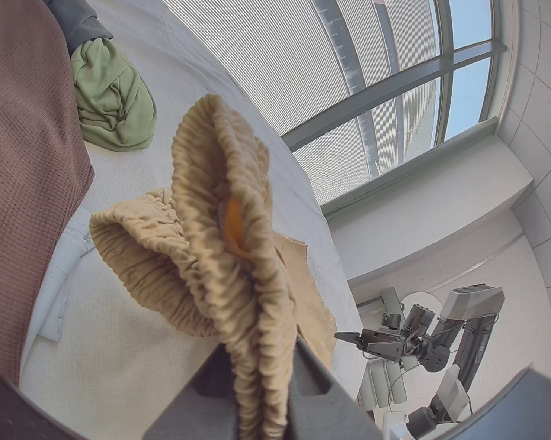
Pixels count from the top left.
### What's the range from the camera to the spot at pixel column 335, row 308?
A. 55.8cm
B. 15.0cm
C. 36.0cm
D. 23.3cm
A

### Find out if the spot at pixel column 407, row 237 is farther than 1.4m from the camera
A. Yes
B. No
A

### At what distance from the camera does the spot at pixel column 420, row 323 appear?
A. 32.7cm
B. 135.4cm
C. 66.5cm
A

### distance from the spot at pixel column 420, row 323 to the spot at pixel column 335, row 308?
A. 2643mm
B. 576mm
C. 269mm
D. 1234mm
C

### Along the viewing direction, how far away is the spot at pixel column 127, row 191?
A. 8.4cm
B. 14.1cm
B

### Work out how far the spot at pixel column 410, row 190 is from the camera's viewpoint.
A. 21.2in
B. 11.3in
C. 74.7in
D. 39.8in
C

